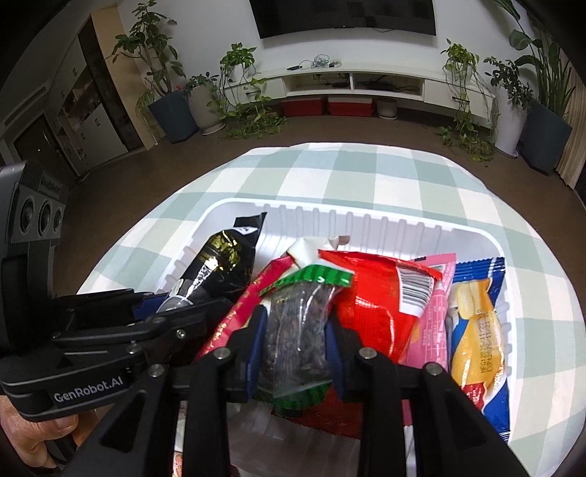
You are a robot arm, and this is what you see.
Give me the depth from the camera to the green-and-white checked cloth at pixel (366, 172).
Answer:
Roughly 10.5 in.
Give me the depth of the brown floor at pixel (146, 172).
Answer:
Roughly 68.2 in.
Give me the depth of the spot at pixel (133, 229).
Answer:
Roughly 11.7 in.
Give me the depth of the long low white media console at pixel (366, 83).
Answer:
Roughly 51.0 in.
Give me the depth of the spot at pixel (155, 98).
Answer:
Roughly 65.3 in.
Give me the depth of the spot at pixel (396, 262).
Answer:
Roughly 4.7 in.
